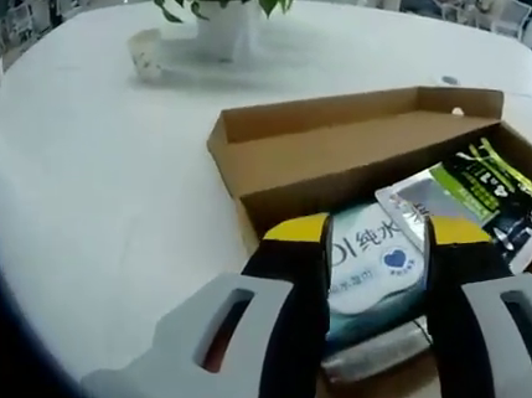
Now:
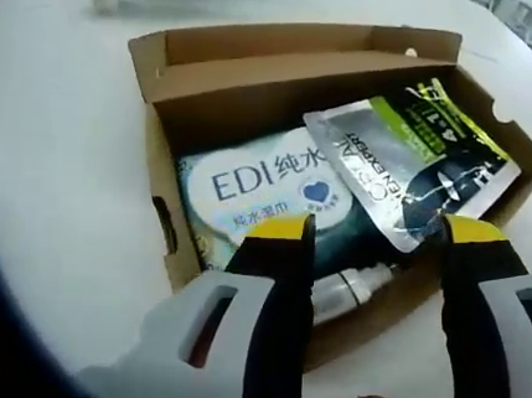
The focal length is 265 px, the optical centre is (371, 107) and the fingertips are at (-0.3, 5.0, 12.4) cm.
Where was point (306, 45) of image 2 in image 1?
[359, 113]
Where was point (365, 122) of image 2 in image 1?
[427, 190]
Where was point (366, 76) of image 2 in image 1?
[425, 150]
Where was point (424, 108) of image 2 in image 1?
[477, 169]
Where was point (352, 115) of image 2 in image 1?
[416, 186]
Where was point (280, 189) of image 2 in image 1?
[364, 260]
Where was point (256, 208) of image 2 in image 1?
[344, 279]
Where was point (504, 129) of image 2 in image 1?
out of view
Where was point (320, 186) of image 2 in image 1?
[397, 254]
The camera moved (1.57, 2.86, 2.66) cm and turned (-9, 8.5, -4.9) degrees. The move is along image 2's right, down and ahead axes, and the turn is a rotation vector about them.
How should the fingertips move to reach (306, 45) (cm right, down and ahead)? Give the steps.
In image 1: (359, 113)
Lens distortion: too large to triangulate
Estimated depth ~ 32.7 cm
Right of the camera ~ -8.3 cm
Down from the camera ~ -7.9 cm
From the fingertips = (right, down, depth) - fingertips = (-8.3, -7.9, 32.7) - (-0.3, 5.0, 12.4) = (-8.0, -12.9, 20.3) cm
Between the fingers? no
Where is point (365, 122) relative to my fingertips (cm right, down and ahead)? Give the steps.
In image 1: (427, 190)
Lens distortion: too large to triangulate
Estimated depth ~ 20.3 cm
Right of the camera = (x - centre x) * depth / focal length = (365 - 371) * 20.3 / 265 = -0.5 cm
Down from the camera = (y - centre y) * depth / focal length = (122 - 107) * 20.3 / 265 = 1.1 cm
From the fingertips = (right, down, depth) - fingertips = (-0.5, 1.1, 20.3) - (-0.3, 5.0, 12.4) = (-0.2, -3.9, 7.9) cm
Between the fingers? no
